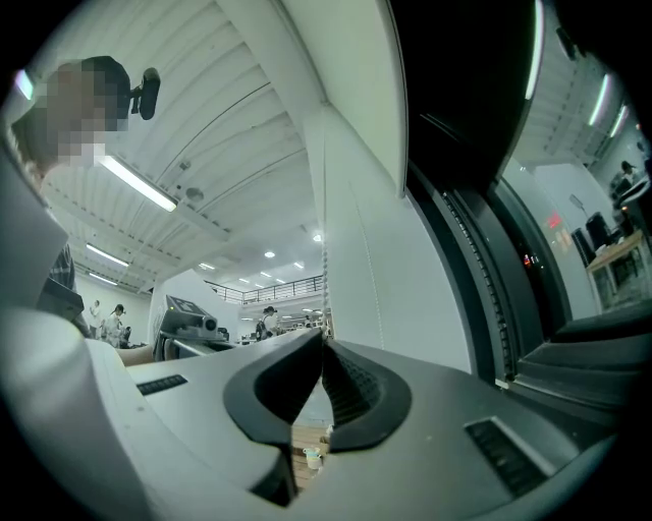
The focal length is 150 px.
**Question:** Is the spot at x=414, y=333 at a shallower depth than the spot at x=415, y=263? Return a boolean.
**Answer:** True

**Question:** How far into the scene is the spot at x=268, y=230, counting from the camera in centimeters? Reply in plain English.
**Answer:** It's roughly 196.9 centimeters from the lens.

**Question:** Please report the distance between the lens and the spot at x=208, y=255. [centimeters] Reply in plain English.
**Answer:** Its depth is about 228.7 centimeters.

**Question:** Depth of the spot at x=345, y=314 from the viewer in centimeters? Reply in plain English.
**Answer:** I'd say 29.1 centimeters.

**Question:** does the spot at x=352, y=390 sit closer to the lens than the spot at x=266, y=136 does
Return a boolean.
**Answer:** True

